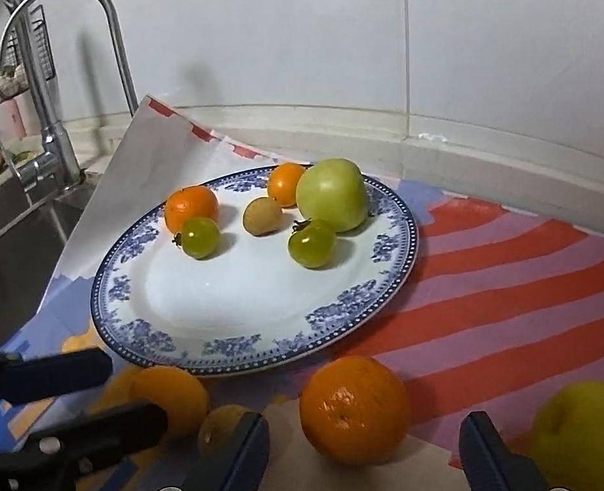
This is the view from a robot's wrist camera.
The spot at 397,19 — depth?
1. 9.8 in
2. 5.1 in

1. 9.8 in

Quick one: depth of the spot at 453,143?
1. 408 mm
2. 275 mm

2. 275 mm

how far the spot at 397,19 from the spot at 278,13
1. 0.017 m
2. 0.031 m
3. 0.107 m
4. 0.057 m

3. 0.107 m

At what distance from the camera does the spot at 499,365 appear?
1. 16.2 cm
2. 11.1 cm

1. 16.2 cm

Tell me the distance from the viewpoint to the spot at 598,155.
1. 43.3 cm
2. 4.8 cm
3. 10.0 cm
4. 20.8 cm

4. 20.8 cm

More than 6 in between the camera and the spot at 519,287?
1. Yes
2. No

1. Yes

